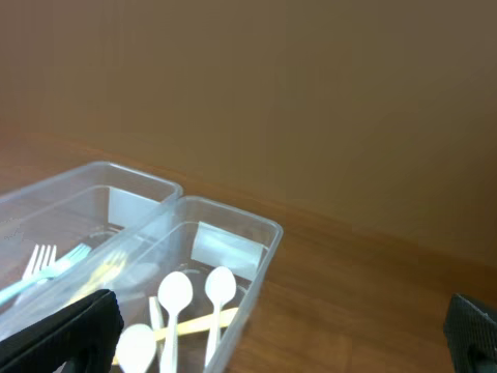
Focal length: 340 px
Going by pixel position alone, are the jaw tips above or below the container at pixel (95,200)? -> Below.
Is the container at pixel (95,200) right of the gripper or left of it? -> Left.
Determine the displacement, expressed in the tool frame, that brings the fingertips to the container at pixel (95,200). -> Left: 9.8 inches, down: 5.1 inches and forward: 12.6 inches.
